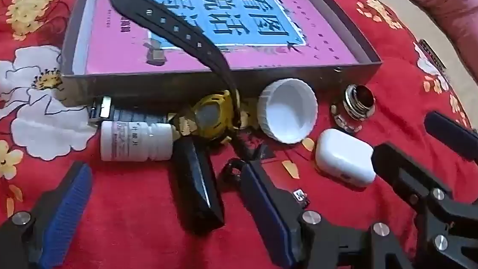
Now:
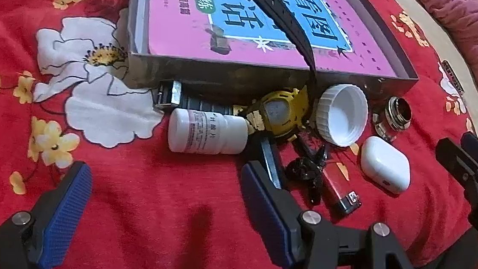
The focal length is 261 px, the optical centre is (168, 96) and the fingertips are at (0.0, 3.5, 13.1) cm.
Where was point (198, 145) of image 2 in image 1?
[123, 154]
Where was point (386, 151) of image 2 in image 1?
[344, 144]
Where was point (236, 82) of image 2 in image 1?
[169, 91]
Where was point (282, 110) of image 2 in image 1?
[213, 113]
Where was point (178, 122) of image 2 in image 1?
[102, 133]
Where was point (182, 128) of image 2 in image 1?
[105, 139]
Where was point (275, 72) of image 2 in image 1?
[209, 76]
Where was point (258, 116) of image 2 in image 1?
[184, 121]
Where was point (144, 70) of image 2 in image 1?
[77, 89]
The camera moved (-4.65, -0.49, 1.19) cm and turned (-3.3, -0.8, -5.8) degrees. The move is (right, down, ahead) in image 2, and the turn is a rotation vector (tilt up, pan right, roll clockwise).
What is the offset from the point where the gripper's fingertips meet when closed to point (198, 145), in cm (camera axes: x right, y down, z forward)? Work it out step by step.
In image 1: (123, 154)
Lens distortion: small
Corrected for the turn = (123, 154) rotated by (3.3, 0.8, 5.8) degrees = (122, 134)
Shift in x = 122 - 198 = -76 px
Pixels from centre = 122 - 168 = -46 px
Depth = (focal length * move right - pixels from centre * move ahead) / shift = (261 * (-4.65) - (-46) * 1.19) / (-76) = (-1213.65 - (-54.74)) / (-76) = -1158.91 / (-76) = 15.2 cm
Right of the camera = (x - centre x) * depth / focal length = (198 - 168) * 15.2 / 261 = 1.7 cm
Down from the camera = (y - centre y) * depth / focal length = (145 - 96) * 15.2 / 261 = 2.9 cm
Offset = (right, down, depth) - fingertips = (1.7, 2.9, 15.2) - (0.0, 3.5, 13.1) = (1.7, -0.6, 2.1) cm
Between the fingers? no
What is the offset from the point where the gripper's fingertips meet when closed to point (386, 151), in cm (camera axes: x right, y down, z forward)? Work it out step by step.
In image 1: (344, 144)
Lens distortion: too large to triangulate
Depth ~ 16.0 cm
Right of the camera ~ 18.5 cm
Down from the camera ~ 4.7 cm
Offset = (right, down, depth) - fingertips = (18.5, 4.7, 16.0) - (0.0, 3.5, 13.1) = (18.5, 1.2, 2.9) cm
Between the fingers? no
